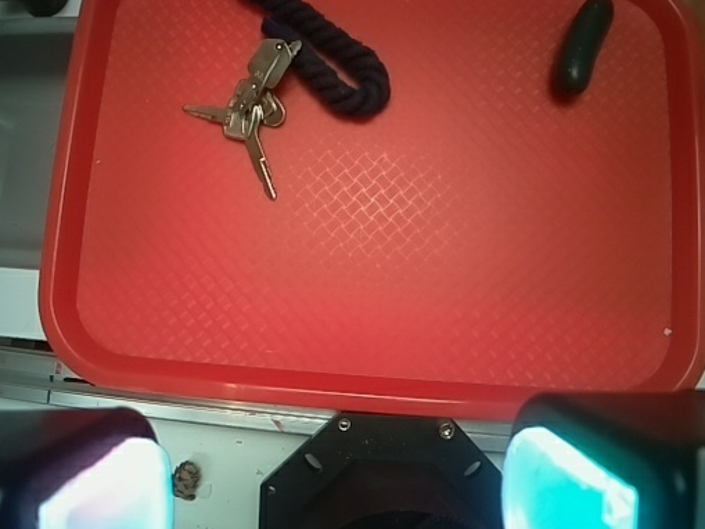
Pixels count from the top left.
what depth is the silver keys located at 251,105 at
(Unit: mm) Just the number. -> 290
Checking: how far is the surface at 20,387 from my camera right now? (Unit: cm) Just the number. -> 28.3
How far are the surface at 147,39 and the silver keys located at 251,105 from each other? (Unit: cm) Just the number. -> 9.2
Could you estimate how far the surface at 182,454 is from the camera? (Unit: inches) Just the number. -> 10.9
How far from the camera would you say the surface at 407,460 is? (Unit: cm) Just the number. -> 26.4
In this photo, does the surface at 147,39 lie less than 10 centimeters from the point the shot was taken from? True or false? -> false
